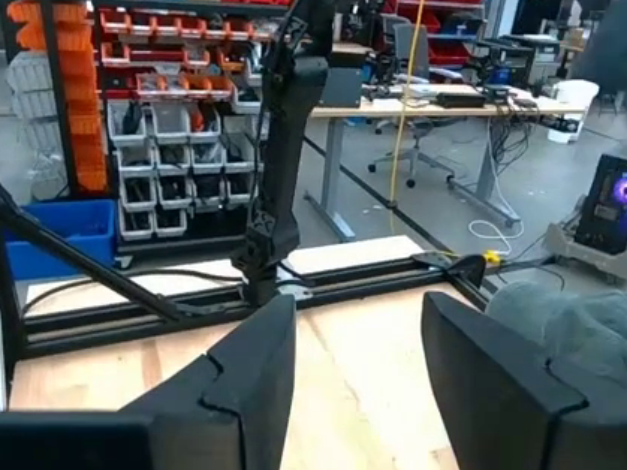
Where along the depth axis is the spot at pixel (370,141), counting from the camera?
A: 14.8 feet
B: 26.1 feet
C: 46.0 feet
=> A
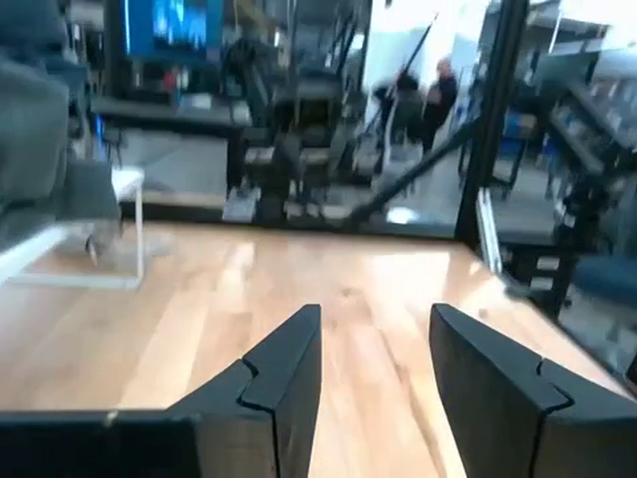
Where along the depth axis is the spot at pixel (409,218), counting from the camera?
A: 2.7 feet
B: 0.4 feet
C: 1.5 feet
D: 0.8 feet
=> A
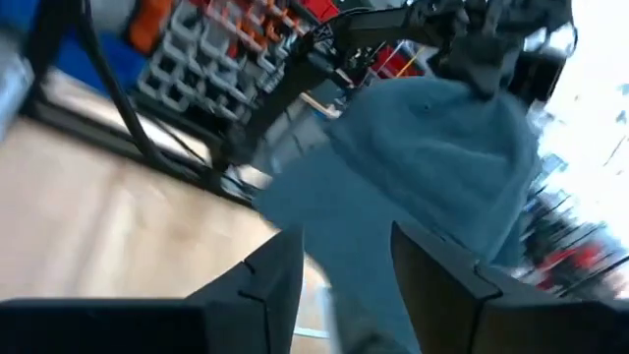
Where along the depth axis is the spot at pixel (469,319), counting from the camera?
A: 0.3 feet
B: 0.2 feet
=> B
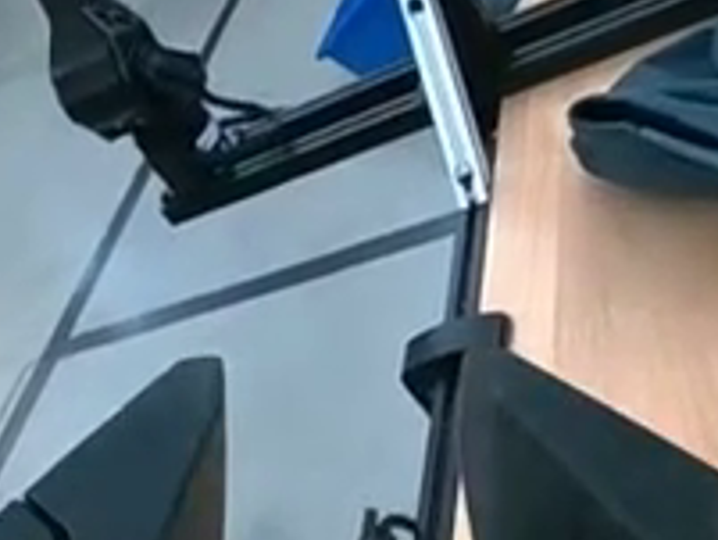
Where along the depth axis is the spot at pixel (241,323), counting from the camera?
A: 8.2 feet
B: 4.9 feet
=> A
